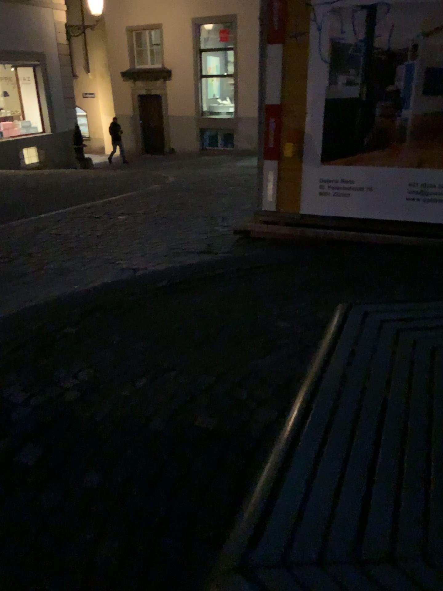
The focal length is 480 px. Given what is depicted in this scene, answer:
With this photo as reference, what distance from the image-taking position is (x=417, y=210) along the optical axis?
4.38 meters

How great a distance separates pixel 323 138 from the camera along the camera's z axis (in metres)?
4.50

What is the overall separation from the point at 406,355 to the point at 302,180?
318 cm

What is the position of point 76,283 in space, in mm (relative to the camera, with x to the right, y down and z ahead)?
(-1200, -42, 4023)

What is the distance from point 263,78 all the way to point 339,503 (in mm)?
4154

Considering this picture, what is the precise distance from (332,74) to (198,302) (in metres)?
2.49

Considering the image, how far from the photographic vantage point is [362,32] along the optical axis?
4.10 m

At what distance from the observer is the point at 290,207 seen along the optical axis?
4.89 m

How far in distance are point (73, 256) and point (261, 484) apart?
3.93m

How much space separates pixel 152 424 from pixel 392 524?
3.81 feet

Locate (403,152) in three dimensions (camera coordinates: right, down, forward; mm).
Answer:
(1621, -1208, 4281)

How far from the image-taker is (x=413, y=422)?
1438 millimetres

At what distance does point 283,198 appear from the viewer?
4.96m

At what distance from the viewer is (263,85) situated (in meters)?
4.54

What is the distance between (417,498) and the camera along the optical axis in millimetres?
1187

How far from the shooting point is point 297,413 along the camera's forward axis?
1465mm

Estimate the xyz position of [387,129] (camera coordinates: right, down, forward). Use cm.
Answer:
(148, -141, 428)
